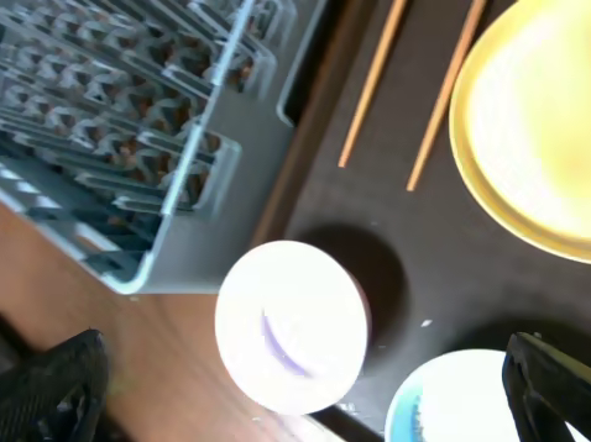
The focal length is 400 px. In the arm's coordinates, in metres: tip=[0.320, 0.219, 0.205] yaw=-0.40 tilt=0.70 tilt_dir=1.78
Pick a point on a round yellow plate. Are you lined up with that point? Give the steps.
Round yellow plate: at (574, 109)
Spot straight below the gripper: (432, 304)
Offset right in the picture ≈ 0.092 m
Offset up in the picture ≈ 0.126 m
Picture right, in the arm's axes = (cos(yaw), sin(yaw)) = (cos(-0.40), sin(-0.40)) = (0.921, -0.389)
Picture up, in the arm's axes = (-sin(yaw), cos(yaw)) = (0.389, 0.921)
Move = offset right · picture right + offset up · picture up = 0.092 · (0.921, -0.389) + 0.126 · (0.389, 0.921) = (0.134, 0.080) m
Goal = tip + move = (0.320, 0.219) + (0.134, 0.080) = (0.454, 0.299) m
Distance to move = √(0.134² + 0.080²) = 0.156 m
Lined up (within 0.02 m)? 0.156 ≥ 0.02, so no
